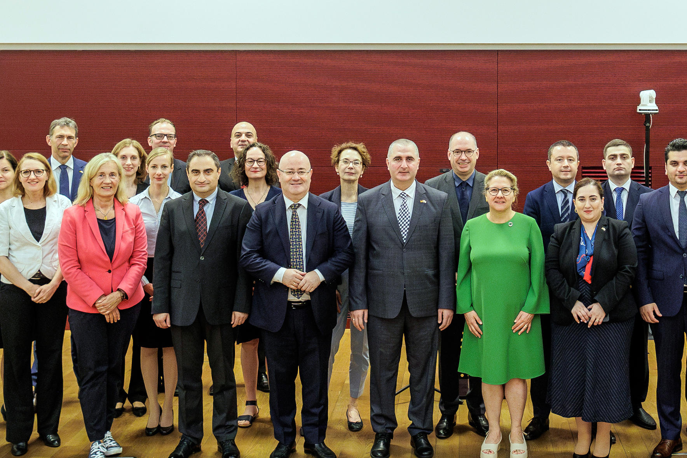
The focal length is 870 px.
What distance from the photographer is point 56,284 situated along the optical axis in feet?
15.9

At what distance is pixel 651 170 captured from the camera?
7.67m

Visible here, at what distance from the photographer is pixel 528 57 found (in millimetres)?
7670

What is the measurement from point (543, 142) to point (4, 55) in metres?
4.92

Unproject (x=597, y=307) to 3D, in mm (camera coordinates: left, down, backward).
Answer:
(-1269, 393, -4259)

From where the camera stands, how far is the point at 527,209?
502 centimetres

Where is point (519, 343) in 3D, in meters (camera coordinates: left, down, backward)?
(-0.92, 0.59, -4.48)

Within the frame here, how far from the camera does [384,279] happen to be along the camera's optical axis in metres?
4.65

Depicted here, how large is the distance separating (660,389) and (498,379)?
34.2 inches

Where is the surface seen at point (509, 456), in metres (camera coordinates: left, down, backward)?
(-0.89, 1.20, -4.68)

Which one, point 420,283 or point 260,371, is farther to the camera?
point 260,371

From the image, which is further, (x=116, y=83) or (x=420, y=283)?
(x=116, y=83)

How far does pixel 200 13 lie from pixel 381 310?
4.29 metres

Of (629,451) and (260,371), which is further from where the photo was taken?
(260,371)

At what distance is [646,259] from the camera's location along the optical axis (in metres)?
4.46

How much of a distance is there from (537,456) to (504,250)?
1156 mm

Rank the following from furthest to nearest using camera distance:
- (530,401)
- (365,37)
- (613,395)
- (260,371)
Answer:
(365,37) → (260,371) → (530,401) → (613,395)

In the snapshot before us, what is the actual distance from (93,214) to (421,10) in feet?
13.3

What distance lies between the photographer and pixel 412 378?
15.7ft

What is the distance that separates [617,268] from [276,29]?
15.0 ft

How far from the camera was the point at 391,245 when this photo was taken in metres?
4.62

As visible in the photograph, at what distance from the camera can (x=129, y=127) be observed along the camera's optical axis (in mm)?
8153

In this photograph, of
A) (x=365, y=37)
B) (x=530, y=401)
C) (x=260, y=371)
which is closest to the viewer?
(x=530, y=401)
